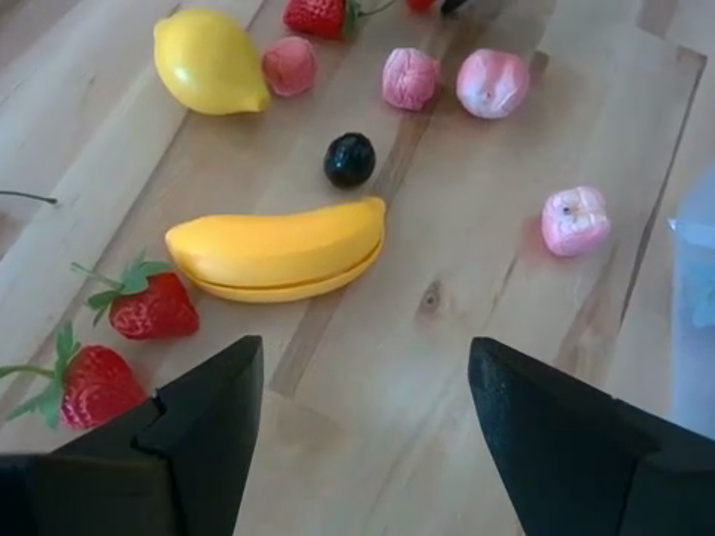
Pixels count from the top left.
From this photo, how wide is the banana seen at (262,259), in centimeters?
3 centimeters
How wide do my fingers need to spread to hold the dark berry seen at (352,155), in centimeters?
2 centimeters
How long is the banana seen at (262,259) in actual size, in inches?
3 inches
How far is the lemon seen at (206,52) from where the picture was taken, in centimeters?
21 centimeters
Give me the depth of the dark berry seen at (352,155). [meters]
0.22 meters
